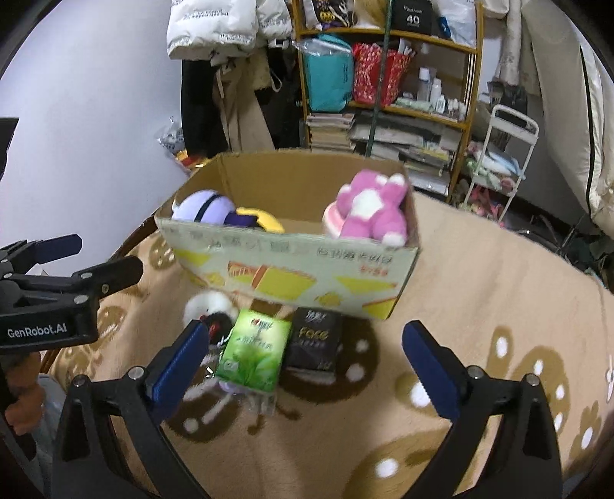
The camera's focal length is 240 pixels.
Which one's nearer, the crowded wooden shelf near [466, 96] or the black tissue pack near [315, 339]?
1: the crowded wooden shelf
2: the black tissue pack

2: the black tissue pack

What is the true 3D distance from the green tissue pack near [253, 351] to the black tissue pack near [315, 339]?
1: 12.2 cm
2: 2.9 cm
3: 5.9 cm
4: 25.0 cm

3: 5.9 cm

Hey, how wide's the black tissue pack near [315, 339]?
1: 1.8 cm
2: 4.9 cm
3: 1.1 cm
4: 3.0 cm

2: 4.9 cm

